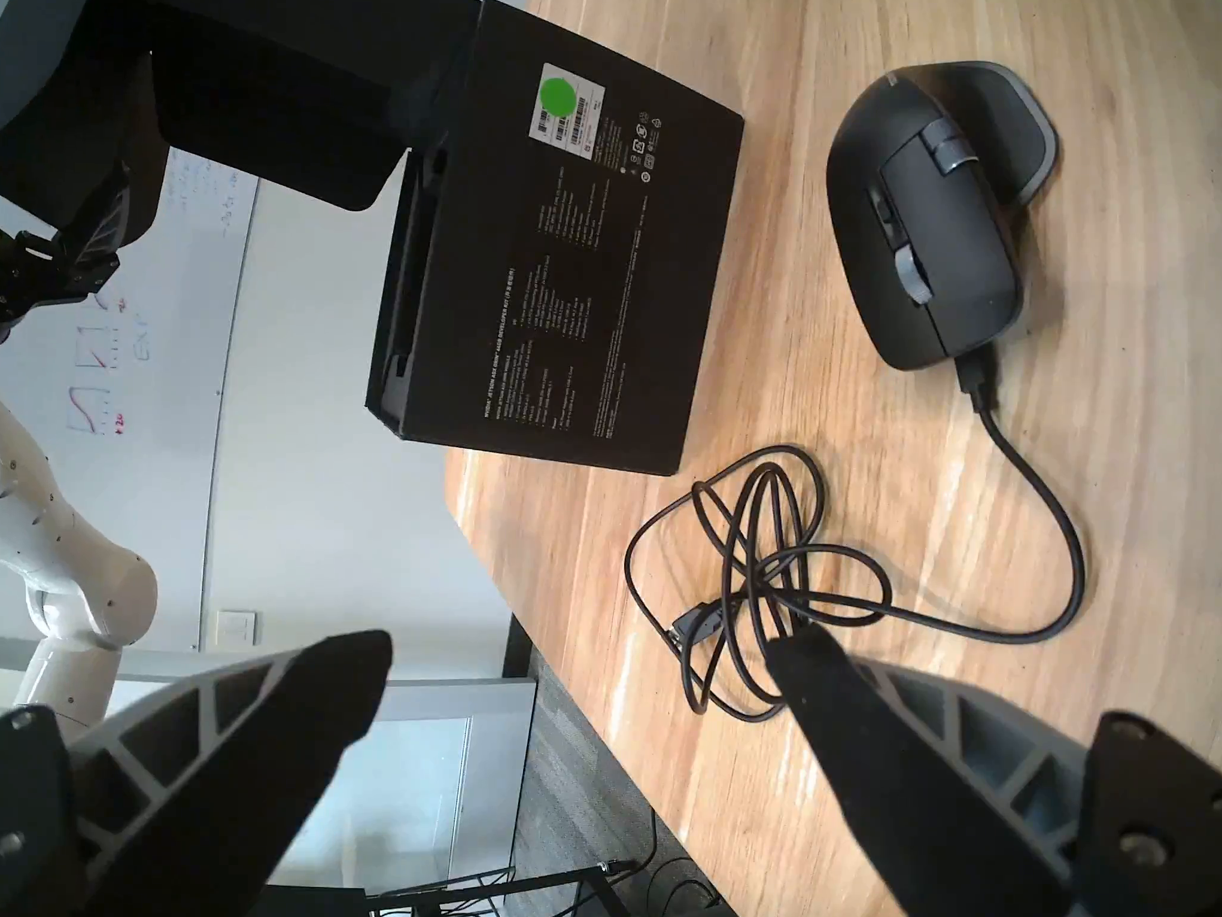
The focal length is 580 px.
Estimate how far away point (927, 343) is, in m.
0.177
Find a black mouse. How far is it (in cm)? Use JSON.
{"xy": [915, 202], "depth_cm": 16.6}
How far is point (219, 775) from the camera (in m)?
0.064
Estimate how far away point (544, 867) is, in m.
2.089
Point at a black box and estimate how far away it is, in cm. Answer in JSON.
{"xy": [559, 234], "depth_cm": 27.5}
